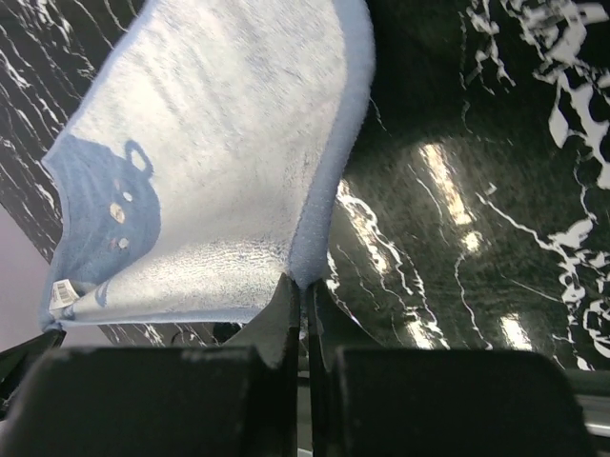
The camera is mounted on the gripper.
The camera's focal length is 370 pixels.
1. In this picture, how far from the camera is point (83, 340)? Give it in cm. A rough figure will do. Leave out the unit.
76
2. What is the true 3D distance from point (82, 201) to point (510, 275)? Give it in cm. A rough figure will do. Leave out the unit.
42
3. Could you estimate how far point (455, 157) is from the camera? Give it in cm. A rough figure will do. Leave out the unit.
19
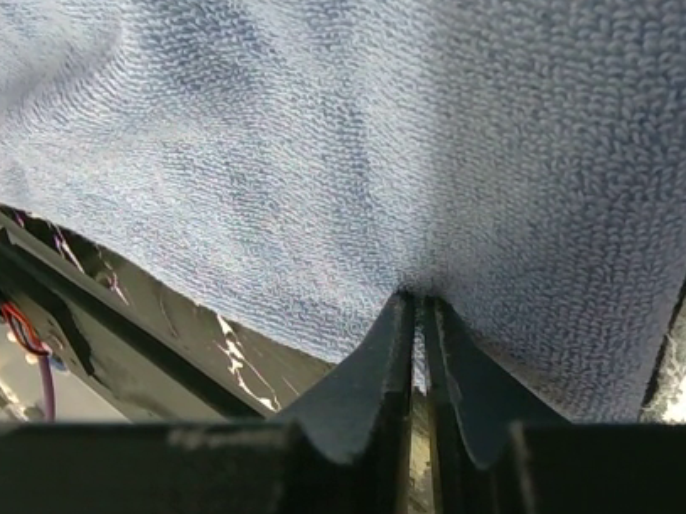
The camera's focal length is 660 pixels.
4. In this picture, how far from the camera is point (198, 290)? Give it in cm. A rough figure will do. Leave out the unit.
19
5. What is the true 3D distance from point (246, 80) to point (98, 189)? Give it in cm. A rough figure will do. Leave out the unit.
9
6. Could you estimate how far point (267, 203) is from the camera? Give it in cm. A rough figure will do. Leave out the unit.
15
